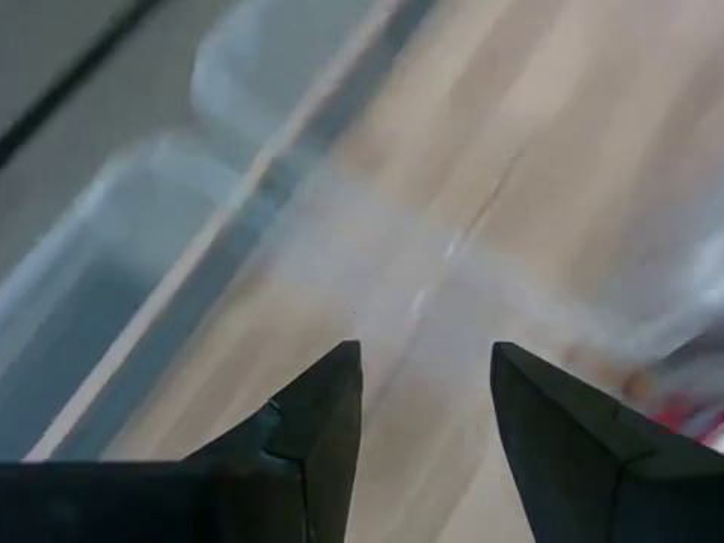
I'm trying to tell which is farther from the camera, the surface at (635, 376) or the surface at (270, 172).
The surface at (270, 172) sits farther back.
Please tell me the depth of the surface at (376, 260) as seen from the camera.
It's about 366 mm away.
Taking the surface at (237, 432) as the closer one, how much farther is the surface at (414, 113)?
The surface at (414, 113) is 344 mm farther back.
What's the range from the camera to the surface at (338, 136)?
The camera is 403 mm from the surface at (338, 136).
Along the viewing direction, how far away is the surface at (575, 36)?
Close to 438 mm.
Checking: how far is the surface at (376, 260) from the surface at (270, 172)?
It's about 111 mm.
